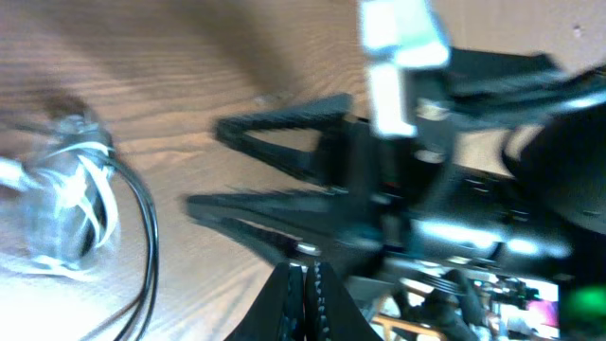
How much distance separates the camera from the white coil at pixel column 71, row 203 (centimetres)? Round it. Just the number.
26

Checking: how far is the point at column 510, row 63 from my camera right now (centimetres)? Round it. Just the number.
9

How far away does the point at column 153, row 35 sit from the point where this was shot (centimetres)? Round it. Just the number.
31

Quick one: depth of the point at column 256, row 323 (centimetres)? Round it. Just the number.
6

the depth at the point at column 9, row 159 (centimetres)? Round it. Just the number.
23

